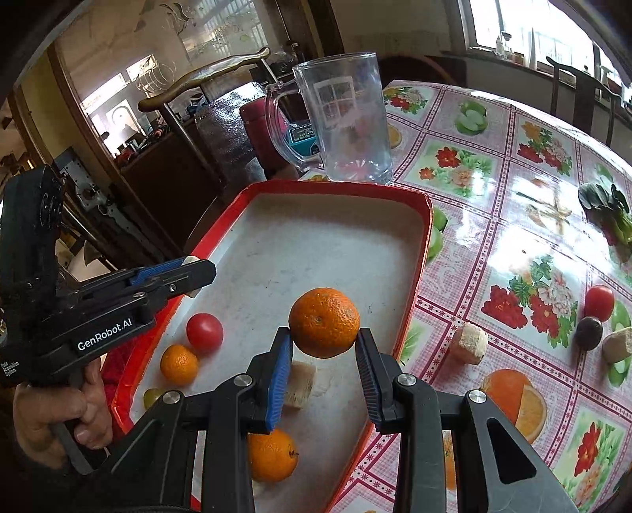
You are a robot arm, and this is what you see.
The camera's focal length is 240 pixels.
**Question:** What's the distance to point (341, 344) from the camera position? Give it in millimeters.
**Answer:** 110 millimeters

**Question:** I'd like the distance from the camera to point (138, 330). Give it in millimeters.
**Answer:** 93 millimeters

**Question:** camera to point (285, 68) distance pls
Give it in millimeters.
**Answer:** 959 millimeters

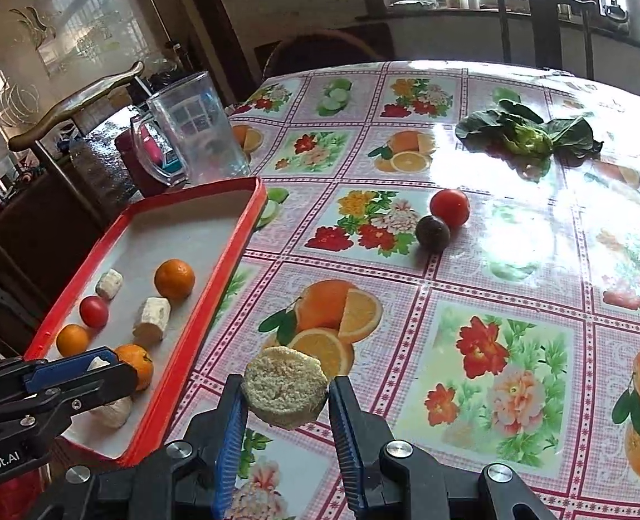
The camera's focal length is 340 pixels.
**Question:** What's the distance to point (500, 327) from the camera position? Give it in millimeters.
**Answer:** 195 millimeters

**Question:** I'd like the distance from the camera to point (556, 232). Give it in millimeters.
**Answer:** 236 millimeters

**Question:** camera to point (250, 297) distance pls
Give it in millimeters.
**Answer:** 267 millimeters

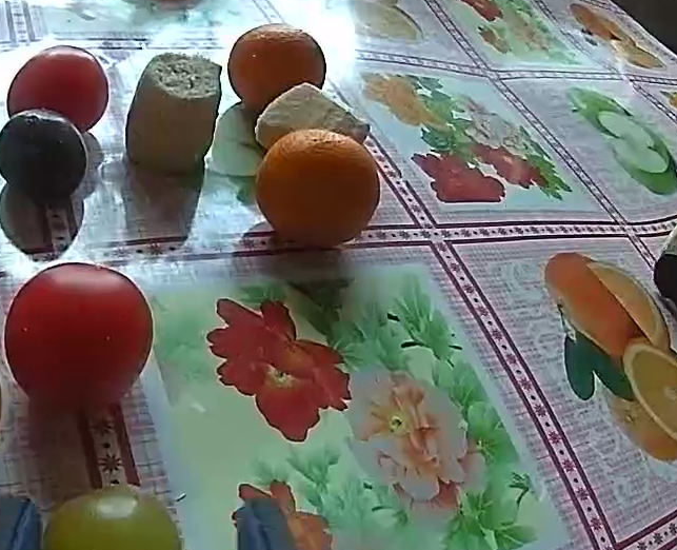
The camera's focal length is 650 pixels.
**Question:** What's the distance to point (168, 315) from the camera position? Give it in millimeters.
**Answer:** 162 millimeters

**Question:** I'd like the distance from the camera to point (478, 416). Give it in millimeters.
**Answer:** 176 millimeters

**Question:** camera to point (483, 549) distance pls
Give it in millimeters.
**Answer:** 148 millimeters

